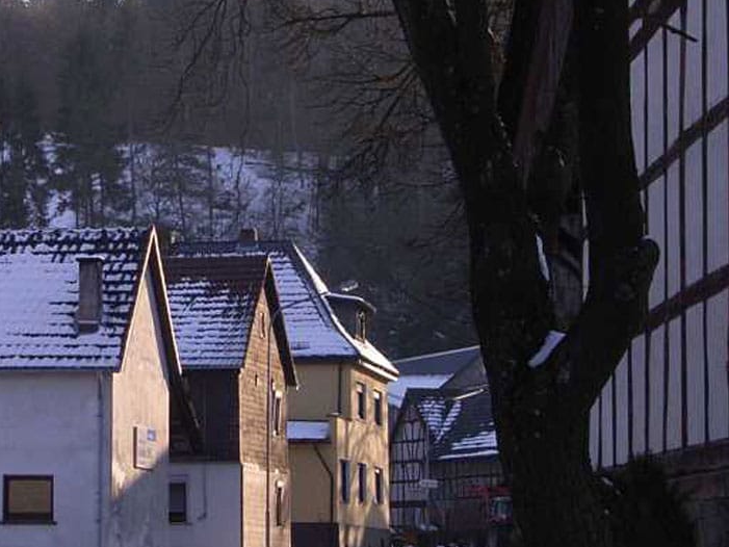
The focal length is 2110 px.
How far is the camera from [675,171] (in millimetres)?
18951

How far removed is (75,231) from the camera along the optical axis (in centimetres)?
4796

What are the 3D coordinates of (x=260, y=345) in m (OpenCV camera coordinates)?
(-2.74, 1.91, 55.88)

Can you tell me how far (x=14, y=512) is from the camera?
43947mm

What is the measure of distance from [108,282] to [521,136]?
35814 mm

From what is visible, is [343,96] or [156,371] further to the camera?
[156,371]

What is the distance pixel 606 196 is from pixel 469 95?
2.54 feet

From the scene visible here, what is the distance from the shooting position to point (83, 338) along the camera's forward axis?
44.3 metres

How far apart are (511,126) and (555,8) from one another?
63 centimetres

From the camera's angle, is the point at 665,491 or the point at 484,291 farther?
the point at 665,491

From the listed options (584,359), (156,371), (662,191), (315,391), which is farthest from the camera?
(315,391)

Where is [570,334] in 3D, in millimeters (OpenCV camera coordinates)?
(903, 266, 9509)

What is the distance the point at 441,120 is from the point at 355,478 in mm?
56841

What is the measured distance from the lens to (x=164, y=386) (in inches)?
1931

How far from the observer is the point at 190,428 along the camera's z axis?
50066mm

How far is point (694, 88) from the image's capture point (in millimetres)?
18155

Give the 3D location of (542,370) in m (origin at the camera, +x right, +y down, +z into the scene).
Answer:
(0.78, 0.43, 9.49)

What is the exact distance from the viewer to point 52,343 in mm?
44333

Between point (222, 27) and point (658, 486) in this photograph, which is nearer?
point (222, 27)

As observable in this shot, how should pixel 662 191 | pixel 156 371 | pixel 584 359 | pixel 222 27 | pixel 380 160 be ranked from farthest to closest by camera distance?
pixel 156 371
pixel 662 191
pixel 380 160
pixel 222 27
pixel 584 359

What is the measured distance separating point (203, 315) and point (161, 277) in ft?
19.9

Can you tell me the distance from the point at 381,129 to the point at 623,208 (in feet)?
20.1

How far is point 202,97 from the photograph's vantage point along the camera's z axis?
12115 mm
